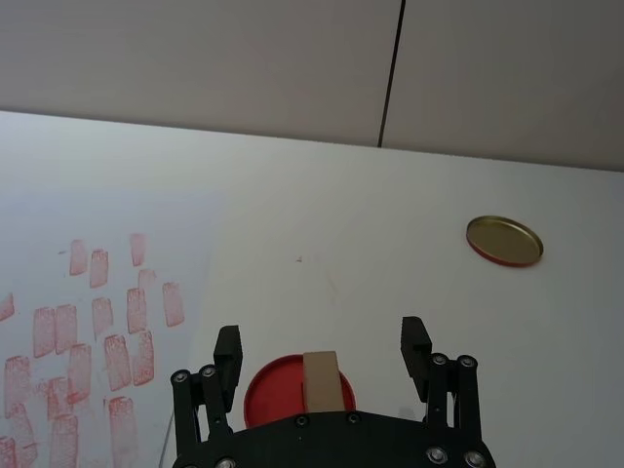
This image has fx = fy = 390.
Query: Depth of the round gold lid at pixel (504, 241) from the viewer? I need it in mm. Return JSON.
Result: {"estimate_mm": 369}
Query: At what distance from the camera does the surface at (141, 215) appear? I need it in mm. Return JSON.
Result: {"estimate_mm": 366}
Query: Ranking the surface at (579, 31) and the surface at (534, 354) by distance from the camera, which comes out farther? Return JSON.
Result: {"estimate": "surface at (579, 31)"}
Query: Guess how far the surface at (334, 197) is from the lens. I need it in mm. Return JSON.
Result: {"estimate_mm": 410}
